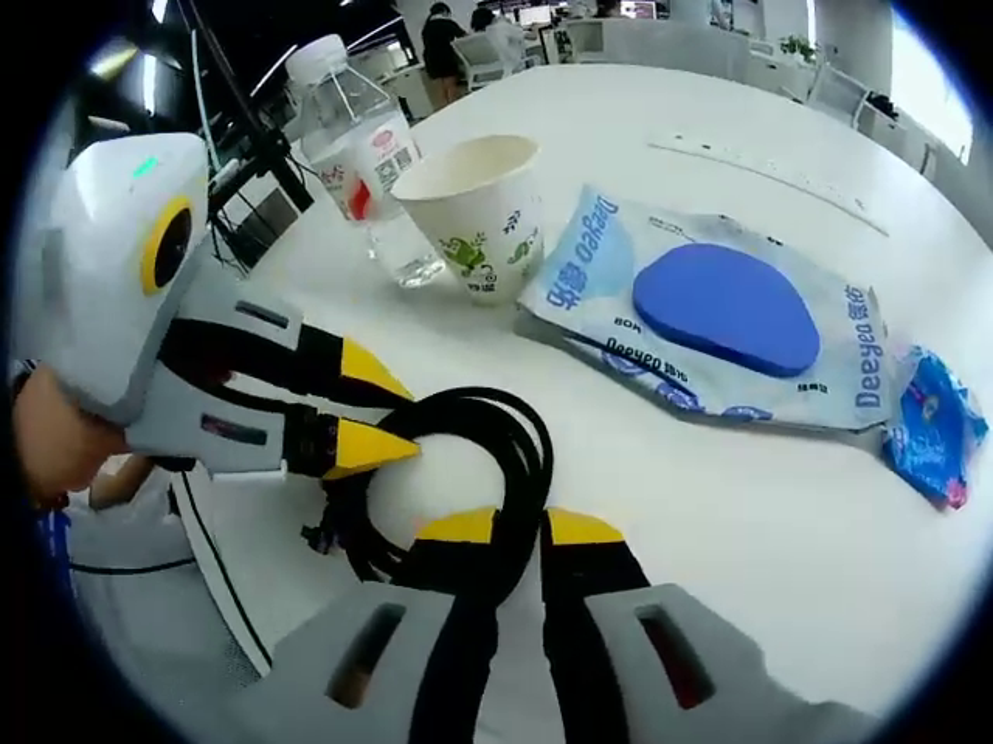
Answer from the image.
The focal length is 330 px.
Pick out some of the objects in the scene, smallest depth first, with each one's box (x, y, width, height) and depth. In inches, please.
- clear plastic bottle: [285, 34, 159, 253], 4.8 in
- white paper cup: [391, 135, 152, 169], 4.9 in

